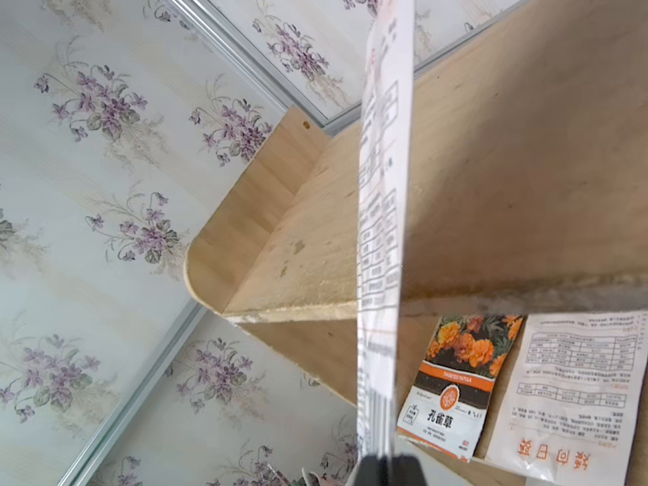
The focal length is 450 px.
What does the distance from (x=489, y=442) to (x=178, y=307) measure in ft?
1.849

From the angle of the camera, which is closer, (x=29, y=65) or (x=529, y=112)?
(x=529, y=112)

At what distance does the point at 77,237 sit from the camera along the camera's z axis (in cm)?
72.5

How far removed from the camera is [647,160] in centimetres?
11.3

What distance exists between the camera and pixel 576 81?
0.159 metres

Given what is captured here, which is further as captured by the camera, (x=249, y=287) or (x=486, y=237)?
(x=249, y=287)

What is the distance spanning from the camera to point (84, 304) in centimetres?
73.0

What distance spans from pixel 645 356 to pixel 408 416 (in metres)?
0.233

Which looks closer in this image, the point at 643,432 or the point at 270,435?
the point at 643,432

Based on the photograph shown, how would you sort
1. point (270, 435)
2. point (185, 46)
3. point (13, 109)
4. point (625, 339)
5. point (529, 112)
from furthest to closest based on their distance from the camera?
point (270, 435) → point (185, 46) → point (13, 109) → point (625, 339) → point (529, 112)

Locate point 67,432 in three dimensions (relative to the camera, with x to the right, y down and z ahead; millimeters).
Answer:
(-371, 259, 725)

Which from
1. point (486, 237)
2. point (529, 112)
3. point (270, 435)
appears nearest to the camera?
point (486, 237)

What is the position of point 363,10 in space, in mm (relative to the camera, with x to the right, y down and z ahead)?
(53, -275, 553)

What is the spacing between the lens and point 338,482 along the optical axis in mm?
886

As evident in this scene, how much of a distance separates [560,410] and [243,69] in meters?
0.695

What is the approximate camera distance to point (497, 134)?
0.187 metres

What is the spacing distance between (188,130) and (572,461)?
69.8 cm

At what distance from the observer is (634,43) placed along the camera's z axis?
0.143m

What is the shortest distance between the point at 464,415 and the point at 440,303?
27.6 centimetres

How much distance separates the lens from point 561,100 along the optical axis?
160 millimetres

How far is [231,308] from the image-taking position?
0.383 meters

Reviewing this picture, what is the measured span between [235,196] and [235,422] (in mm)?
524

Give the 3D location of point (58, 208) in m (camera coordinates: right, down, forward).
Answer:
(-0.385, -0.050, 0.714)
